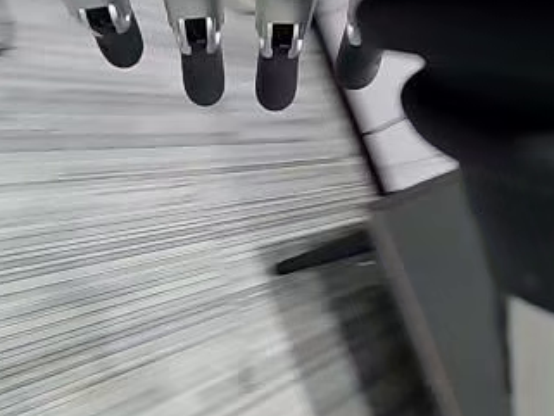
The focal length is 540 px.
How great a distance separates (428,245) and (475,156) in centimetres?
67.0

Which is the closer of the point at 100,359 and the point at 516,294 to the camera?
the point at 516,294

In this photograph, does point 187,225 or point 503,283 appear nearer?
point 503,283

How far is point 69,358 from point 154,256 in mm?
186

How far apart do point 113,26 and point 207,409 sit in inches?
28.38

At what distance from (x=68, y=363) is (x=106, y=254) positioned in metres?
0.145

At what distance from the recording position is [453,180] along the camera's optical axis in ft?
2.230

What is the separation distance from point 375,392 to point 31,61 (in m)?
0.849

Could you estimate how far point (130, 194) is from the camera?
780mm

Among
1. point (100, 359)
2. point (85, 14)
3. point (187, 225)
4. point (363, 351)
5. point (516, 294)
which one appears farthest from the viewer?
point (363, 351)

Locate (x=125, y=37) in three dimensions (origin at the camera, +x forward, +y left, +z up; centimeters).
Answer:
(14.8, 4.4, 4.9)

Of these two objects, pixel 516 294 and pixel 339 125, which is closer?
pixel 516 294

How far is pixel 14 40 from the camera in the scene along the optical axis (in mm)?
704

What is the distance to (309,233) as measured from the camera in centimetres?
107.1

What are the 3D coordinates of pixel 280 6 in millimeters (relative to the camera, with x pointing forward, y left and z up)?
(145, -1, 56)

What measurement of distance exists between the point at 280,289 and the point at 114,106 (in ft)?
1.388

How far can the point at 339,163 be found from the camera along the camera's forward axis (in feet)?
4.013

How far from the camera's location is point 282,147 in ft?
3.553

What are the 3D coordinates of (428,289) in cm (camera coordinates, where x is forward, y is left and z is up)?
(71.9, -19.6, -10.5)

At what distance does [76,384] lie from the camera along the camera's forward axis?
25.41 inches

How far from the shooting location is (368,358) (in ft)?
3.584

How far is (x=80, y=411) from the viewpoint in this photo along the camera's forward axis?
64.1cm

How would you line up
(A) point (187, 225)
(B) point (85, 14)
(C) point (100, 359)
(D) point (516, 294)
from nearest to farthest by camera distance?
(D) point (516, 294) < (B) point (85, 14) < (C) point (100, 359) < (A) point (187, 225)
